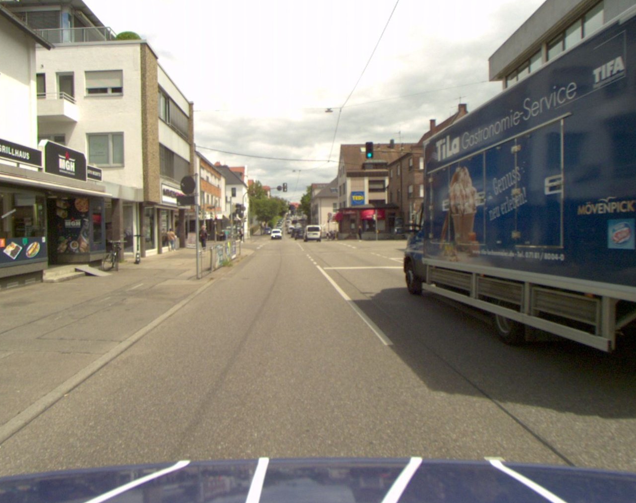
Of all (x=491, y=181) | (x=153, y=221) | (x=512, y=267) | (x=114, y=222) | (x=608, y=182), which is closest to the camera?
(x=608, y=182)

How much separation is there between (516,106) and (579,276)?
7.17 ft

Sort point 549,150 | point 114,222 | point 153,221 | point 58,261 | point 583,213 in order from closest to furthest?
point 583,213, point 549,150, point 58,261, point 114,222, point 153,221

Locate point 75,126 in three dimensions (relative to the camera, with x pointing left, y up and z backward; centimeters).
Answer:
(1231, 625, -2105)

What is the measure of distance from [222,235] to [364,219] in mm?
17674

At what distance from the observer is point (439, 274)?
312 inches

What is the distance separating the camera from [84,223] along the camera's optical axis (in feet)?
48.8

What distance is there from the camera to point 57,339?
6.53m

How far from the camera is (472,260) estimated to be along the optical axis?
677 centimetres

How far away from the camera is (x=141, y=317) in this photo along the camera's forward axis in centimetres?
827

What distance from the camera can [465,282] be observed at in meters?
6.95

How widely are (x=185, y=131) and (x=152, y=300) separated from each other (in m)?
24.0

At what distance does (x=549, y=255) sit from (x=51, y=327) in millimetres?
7432

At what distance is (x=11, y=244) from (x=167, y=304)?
4578 millimetres

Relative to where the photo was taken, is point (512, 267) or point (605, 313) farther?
point (512, 267)

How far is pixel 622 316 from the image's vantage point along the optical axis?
3994 mm

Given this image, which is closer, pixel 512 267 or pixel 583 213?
pixel 583 213

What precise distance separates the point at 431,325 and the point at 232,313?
378 cm

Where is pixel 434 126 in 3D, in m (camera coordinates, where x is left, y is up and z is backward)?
(-13.29, 15.01, -55.30)

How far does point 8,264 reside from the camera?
10289mm

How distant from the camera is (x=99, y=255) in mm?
15621

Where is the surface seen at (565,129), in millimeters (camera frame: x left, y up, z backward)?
(-2307, 1173, -4589)

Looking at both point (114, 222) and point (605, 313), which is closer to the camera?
point (605, 313)
